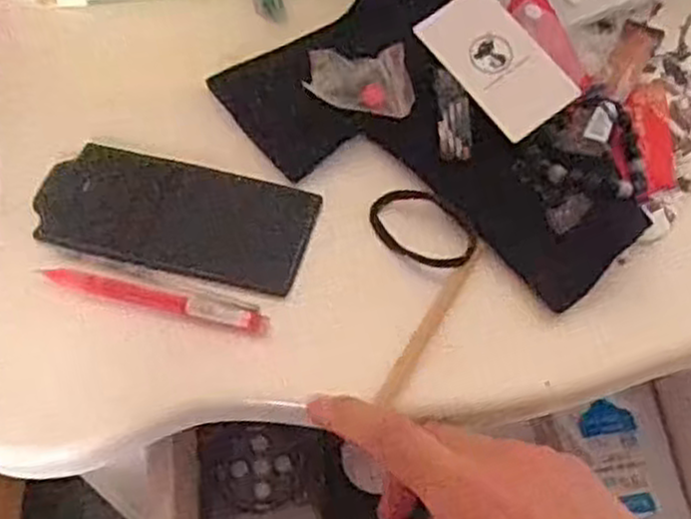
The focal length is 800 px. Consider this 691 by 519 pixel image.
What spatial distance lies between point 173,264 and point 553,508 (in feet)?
0.76

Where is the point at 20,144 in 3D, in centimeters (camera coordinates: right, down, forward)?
(-18.0, -6.4, 47.0)

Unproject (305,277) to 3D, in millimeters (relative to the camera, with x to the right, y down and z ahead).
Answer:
(-20, 10, 427)

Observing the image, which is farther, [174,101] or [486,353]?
[174,101]

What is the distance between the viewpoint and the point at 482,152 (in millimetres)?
438

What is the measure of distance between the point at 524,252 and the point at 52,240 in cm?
24.7

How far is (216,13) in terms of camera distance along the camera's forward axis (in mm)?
518

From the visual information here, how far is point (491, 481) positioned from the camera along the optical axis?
0.978 ft

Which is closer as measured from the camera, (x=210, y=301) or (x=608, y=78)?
(x=210, y=301)

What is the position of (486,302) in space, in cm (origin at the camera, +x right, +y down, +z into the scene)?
(7.3, 2.3, 41.0)

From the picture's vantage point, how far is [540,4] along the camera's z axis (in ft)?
1.62

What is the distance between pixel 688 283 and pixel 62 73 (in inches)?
14.87

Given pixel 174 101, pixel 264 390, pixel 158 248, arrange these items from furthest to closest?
1. pixel 174 101
2. pixel 158 248
3. pixel 264 390

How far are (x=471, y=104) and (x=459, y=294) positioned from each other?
10.9 centimetres

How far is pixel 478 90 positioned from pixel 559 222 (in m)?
0.09

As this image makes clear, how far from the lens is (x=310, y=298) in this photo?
42.0 cm

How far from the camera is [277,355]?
0.40 meters

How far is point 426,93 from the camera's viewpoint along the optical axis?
45.4cm

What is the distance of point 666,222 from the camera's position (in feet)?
1.43

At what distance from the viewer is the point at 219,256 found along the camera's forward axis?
43.0 cm

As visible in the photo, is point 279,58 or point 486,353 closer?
point 486,353

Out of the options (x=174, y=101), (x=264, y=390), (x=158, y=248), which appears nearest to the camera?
(x=264, y=390)

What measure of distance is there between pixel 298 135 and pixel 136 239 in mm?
110
